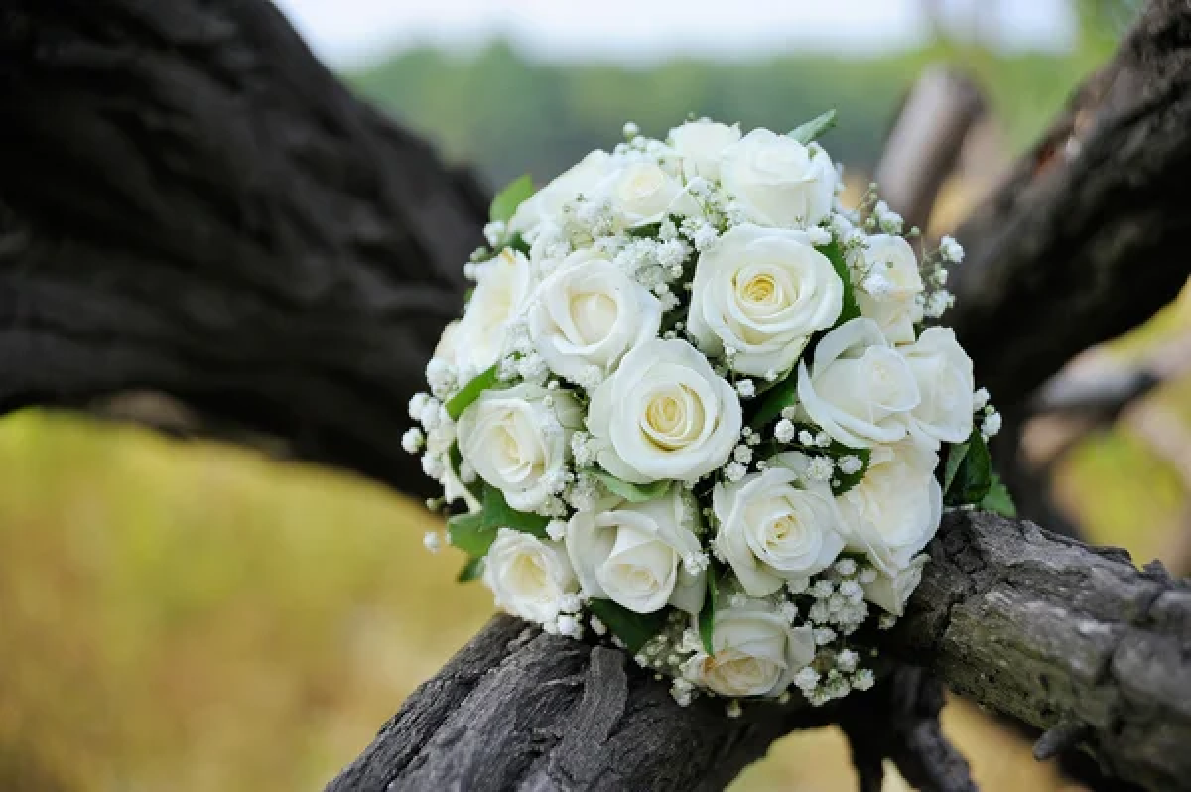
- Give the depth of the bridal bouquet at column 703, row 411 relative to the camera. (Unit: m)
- About 0.636 m
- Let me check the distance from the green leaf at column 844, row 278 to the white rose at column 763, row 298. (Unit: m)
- About 0.036 m
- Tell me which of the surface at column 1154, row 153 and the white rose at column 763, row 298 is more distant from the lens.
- The surface at column 1154, row 153
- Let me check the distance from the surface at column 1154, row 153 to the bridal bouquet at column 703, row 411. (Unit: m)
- About 0.317 m
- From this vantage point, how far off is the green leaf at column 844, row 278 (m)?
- About 0.662 m
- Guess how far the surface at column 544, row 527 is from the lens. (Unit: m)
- About 0.683 m
